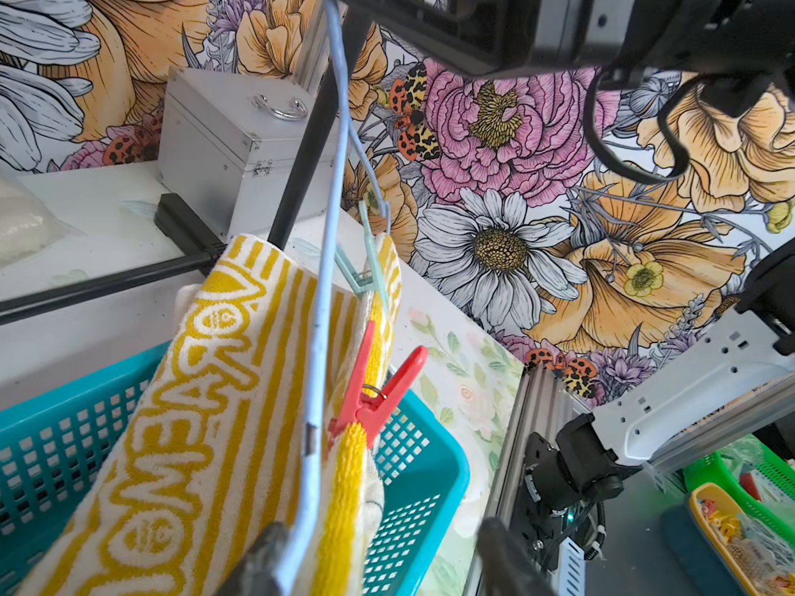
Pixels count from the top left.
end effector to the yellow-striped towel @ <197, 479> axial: 11.3 cm
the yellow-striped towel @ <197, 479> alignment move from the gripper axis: left: 12.0 cm and down: 10.1 cm
